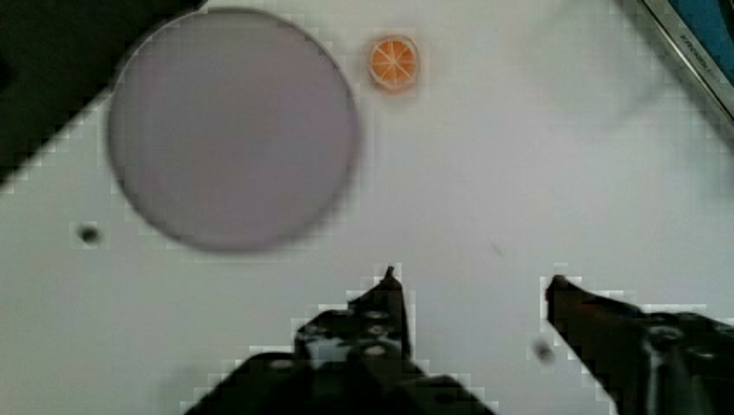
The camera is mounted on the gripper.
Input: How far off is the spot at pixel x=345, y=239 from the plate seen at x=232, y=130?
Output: 15.5 cm.
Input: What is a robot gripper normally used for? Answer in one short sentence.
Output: It is used to grasp and move objects.
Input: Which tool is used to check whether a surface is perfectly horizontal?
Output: A spirit level
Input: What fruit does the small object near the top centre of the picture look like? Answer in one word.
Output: Orange
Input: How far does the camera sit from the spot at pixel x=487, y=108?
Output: 55.0 cm.
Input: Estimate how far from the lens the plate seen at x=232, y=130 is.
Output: 52.4 cm.
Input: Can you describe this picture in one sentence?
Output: A dark two-fingered gripper reaches over a pale surface holding a round grey disc, a small orange-slice-like object, and parts of other items at the top corners.
